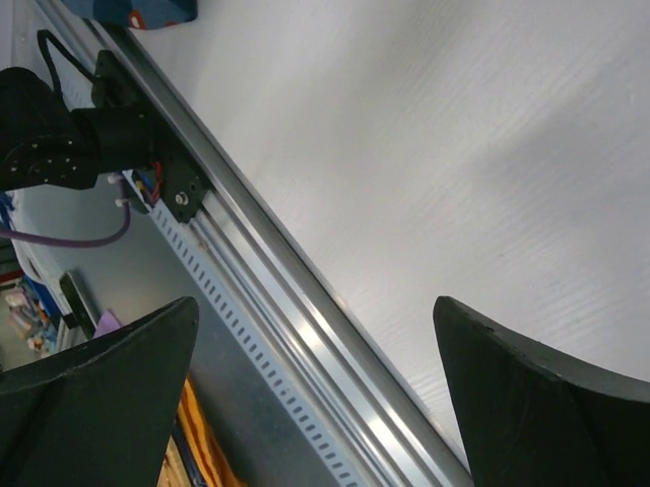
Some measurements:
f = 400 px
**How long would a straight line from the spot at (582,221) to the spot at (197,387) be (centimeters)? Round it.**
Roughly 48 centimeters

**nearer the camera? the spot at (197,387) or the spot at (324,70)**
The spot at (324,70)

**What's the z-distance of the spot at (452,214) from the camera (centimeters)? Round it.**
Roughly 24 centimeters

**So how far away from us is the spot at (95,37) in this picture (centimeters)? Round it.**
Roughly 43 centimeters

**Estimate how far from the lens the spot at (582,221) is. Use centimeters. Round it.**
Roughly 20 centimeters

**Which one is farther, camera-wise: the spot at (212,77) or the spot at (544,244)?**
The spot at (212,77)

